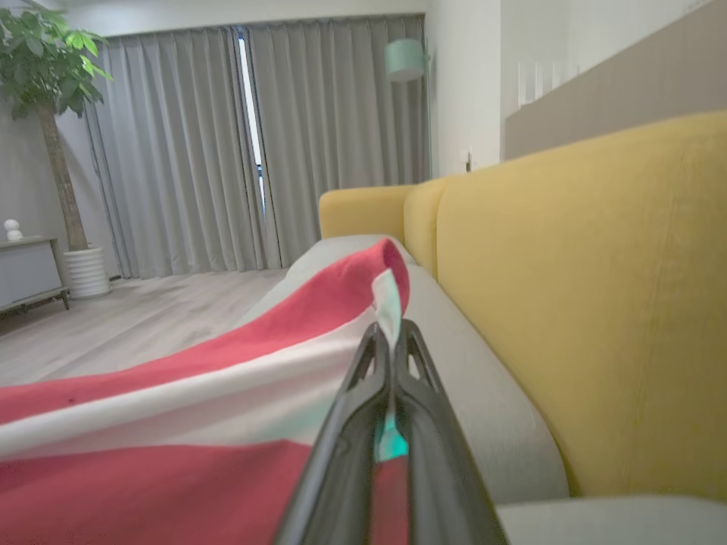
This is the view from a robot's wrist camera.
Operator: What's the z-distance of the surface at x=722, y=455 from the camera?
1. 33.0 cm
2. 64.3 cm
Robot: 1
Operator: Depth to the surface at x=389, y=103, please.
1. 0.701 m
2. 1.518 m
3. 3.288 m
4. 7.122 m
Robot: 3
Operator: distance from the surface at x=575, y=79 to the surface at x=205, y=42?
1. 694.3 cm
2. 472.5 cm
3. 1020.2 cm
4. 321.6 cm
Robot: 4
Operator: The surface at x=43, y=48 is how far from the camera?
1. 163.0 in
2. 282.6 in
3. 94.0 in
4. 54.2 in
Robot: 3
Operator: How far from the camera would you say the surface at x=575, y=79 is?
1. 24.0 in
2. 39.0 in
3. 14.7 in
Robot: 2
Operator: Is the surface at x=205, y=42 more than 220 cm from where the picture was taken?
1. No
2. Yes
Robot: 2
